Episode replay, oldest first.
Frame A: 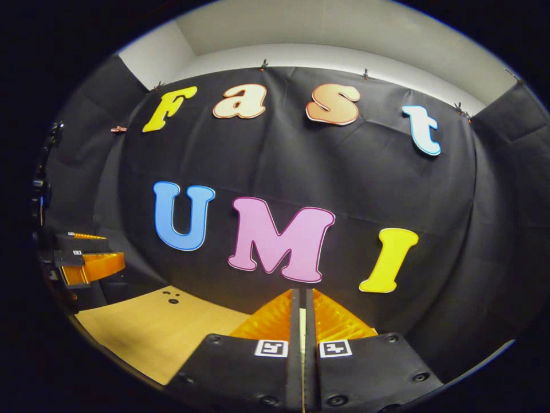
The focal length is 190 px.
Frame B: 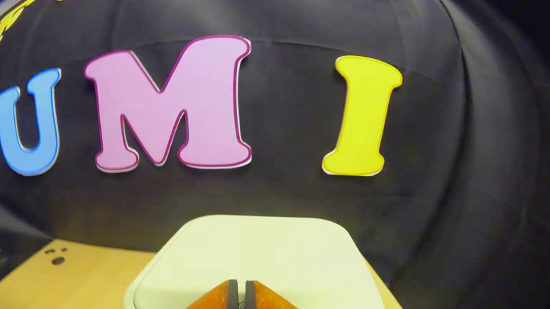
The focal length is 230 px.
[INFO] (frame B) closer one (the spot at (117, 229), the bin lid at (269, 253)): bin lid at (269, 253)
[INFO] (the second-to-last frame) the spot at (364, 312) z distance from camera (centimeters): 55.5
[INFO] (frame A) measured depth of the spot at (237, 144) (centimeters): 63.5
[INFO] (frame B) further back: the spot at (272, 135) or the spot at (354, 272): spot at (272, 135)
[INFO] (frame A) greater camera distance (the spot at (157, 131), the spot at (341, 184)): spot at (157, 131)
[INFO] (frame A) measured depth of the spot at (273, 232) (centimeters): 61.1
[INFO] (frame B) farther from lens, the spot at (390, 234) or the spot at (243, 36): spot at (390, 234)
